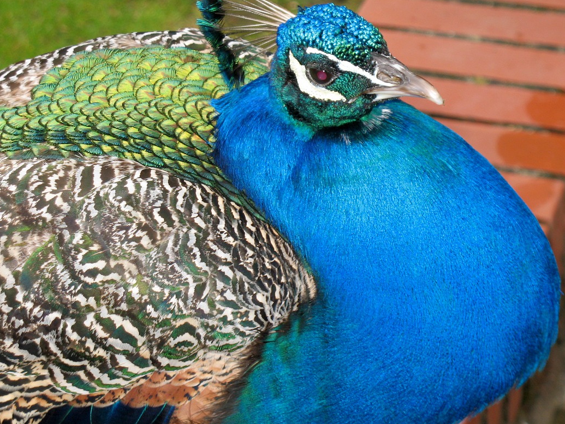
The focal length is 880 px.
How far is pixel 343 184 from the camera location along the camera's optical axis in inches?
65.2

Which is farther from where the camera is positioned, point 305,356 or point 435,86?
point 435,86

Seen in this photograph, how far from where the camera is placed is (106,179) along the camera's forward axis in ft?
5.63

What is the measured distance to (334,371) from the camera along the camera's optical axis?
5.56ft

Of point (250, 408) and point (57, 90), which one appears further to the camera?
point (57, 90)

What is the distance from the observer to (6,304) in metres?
1.64

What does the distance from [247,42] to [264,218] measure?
39cm

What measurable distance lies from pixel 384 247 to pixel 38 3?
2.71 metres

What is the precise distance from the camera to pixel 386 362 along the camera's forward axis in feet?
5.56

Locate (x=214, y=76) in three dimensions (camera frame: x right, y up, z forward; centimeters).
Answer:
(-16, 32, 208)

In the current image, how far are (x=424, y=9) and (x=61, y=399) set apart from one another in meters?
1.83

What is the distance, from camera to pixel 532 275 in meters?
1.71

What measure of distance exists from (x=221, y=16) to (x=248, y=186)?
1.17 feet

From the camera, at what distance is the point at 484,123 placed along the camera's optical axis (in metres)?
2.58

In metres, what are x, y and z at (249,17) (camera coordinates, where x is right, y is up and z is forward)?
(-0.07, 0.41, 1.87)

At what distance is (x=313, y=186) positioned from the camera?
5.47 ft

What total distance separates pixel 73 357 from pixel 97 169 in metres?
0.36

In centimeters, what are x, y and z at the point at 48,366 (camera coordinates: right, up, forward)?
(-44, -29, 166)

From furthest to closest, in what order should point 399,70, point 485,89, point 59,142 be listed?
point 485,89
point 59,142
point 399,70

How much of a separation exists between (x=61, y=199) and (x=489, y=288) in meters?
0.83

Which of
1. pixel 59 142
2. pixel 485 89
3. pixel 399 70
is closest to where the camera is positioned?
pixel 399 70

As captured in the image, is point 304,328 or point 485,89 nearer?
point 304,328

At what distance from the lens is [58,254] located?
1645 mm
